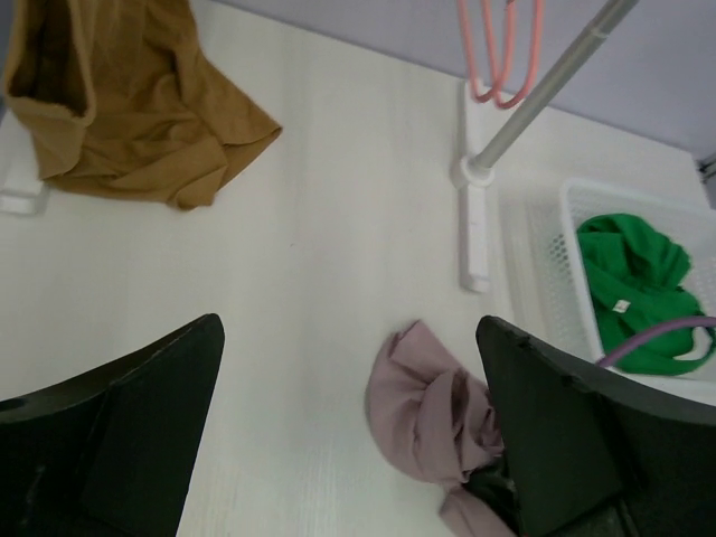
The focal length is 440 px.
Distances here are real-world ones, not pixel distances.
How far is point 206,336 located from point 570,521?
0.105 metres

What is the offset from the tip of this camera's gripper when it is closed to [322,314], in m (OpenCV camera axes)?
(-0.039, 0.027, 0.333)

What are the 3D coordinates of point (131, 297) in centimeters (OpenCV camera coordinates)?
(-22.4, 2.4, 42.5)

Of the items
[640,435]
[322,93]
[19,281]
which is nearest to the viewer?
[640,435]

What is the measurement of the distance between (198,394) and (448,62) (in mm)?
705

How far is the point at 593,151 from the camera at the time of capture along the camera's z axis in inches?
30.05

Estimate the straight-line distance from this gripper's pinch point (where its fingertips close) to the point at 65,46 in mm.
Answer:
305

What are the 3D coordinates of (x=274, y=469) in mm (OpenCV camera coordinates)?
(-80, 185, 408)

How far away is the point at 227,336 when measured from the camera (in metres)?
0.440

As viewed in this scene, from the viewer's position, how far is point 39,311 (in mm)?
394

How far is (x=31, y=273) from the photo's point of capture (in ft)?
1.325

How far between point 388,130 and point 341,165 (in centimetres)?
10.3

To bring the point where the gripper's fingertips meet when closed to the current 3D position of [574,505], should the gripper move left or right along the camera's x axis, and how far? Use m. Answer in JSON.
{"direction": "right", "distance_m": 0.045}

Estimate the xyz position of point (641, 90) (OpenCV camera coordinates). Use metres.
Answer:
(0.480, -0.311, 0.734)

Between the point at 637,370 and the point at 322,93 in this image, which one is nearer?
the point at 637,370

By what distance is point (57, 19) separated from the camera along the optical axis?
10.96 inches

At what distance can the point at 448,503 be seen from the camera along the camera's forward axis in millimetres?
436

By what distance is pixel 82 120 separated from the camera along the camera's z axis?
11.99 inches

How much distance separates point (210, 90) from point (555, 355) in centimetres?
54.2

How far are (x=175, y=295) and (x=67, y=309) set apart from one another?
0.094m

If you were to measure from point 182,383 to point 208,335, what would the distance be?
2.2cm

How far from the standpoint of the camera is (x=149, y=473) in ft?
0.317

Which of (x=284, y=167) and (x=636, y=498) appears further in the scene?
(x=284, y=167)

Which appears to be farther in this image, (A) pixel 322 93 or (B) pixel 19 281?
(A) pixel 322 93

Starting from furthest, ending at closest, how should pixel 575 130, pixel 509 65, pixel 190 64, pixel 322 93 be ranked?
1. pixel 575 130
2. pixel 509 65
3. pixel 322 93
4. pixel 190 64

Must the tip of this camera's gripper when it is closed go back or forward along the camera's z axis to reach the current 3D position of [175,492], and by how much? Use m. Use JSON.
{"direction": "back", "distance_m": 0.039}

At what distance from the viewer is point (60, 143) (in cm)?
34.7
